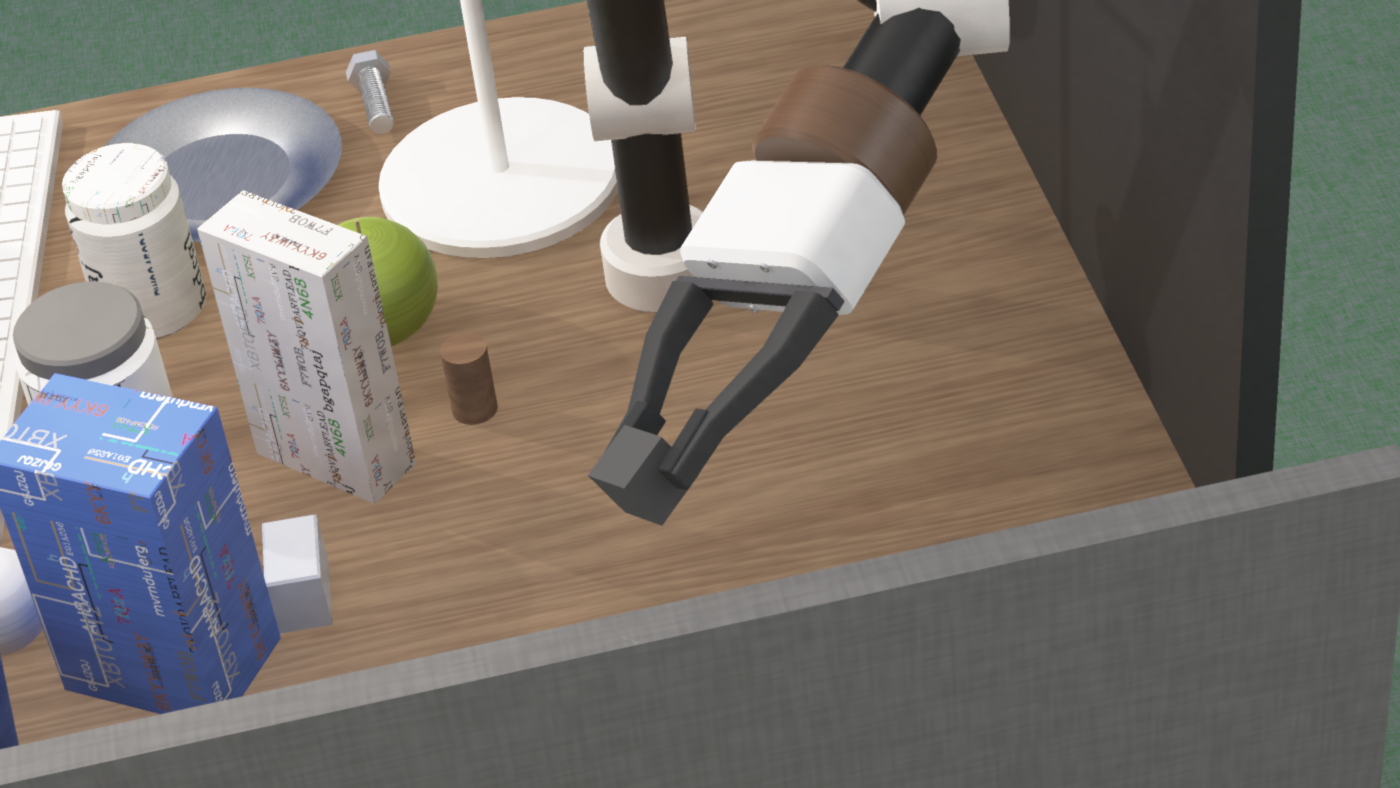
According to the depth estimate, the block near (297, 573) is 4.8 ft from the camera.
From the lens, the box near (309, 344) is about 4.9 ft away.
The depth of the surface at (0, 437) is 5.3 ft.
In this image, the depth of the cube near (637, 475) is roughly 3.8 ft.
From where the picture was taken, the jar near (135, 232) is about 5.3 ft away.
